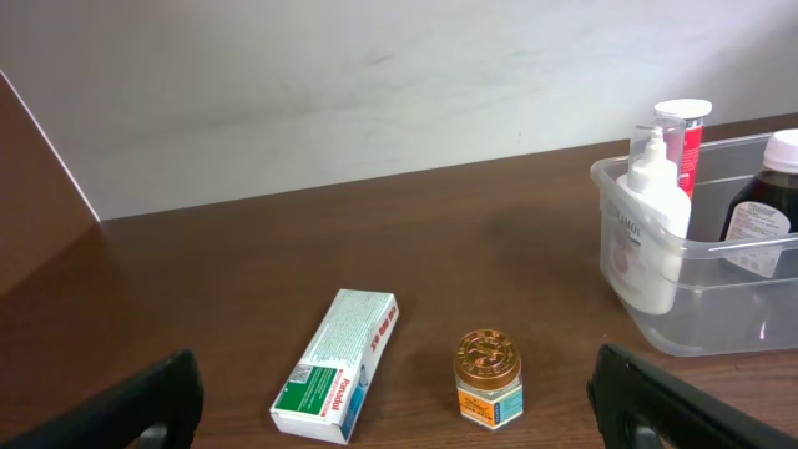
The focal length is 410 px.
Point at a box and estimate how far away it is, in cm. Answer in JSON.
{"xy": [339, 366], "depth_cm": 28.0}
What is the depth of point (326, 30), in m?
0.536
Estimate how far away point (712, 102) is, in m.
0.572
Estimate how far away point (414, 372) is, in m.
0.302
